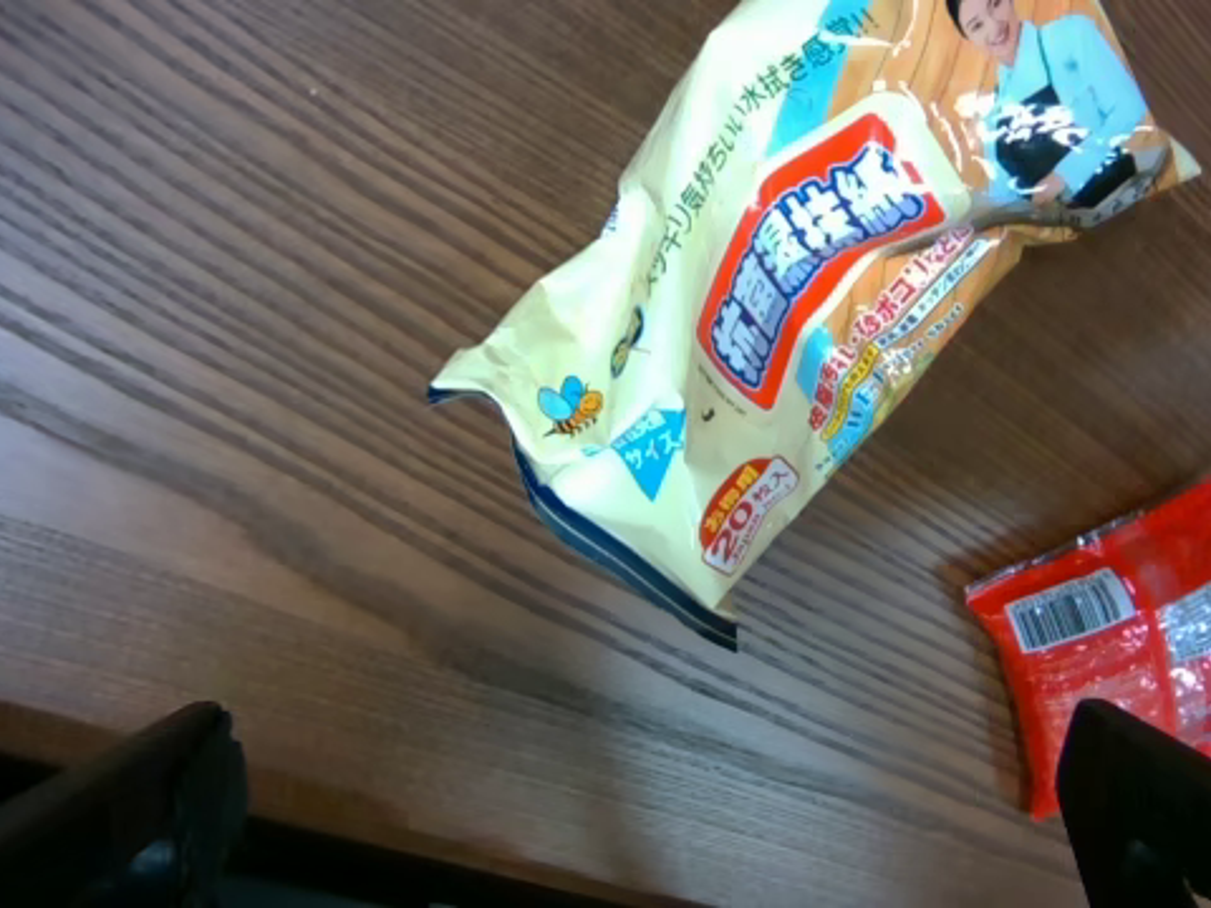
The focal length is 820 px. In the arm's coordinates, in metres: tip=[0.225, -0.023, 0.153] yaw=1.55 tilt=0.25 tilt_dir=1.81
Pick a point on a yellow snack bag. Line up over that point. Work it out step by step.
Yellow snack bag: pixel (894, 137)
Where the gripper would land: (531, 404)
Gap right in the picture ≈ 0.095 m
Gap up in the picture ≈ 0.063 m
Picture right, in the arm's axes = (cos(yaw), sin(yaw)) = (cos(1.55), sin(1.55)) = (0.021, 1.000)
Picture up, in the arm's axes = (-sin(yaw), cos(yaw)) = (-1.000, 0.021)
Move = gap right × picture right + gap up × picture up = 0.095 × (0.021, 1.000) + 0.063 × (-1.000, 0.021) = (-0.061, 0.096) m
Goal = tip + move = (0.225, -0.023) + (-0.061, 0.096) = (0.164, 0.073) m
Distance to move = √((-0.061)² + 0.096²) = 0.114 m
Lined up before the move (within 0.02 m)? 0.114 ≥ 0.02, so no
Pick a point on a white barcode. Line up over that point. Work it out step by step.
White barcode: pixel (1081, 606)
Where the gripper would land: (531, 404)
Gap right in the picture ≈ 0.212 m
Gap up in the picture ≈ -0.110 m
Picture right, in the arm's axes = (cos(yaw), sin(yaw)) = (cos(1.55), sin(1.55)) = (0.021, 1.000)
Picture up, in the arm's axes = (-sin(yaw), cos(yaw)) = (-1.000, 0.021)
Move = gap right × picture right + gap up × picture up = 0.212 × (0.021, 1.000) + (-0.110) × (-1.000, 0.021) = (0.114, 0.210) m
Goal = tip + move = (0.225, -0.023) + (0.114, 0.210) = (0.339, 0.187) m
Distance to move = √(0.114² + 0.210²) = 0.239 m
Lined up before the move (within 0.02 m)? 0.239 ≥ 0.02, so no
